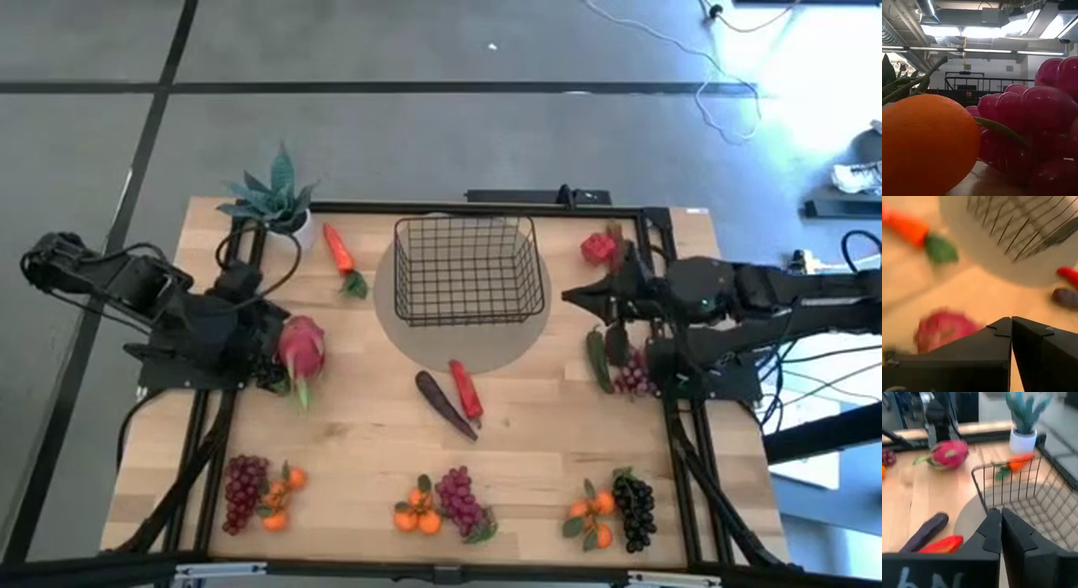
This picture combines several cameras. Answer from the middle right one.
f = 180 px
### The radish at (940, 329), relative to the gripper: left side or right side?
Relative to the end effector, the radish at (940, 329) falls on the left.

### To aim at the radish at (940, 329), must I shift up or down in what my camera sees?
In image space, the end effector points at the radish at (940, 329) after moving down.

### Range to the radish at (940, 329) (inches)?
Along the camera's viewing axis, the radish at (940, 329) is 8.2 in out.

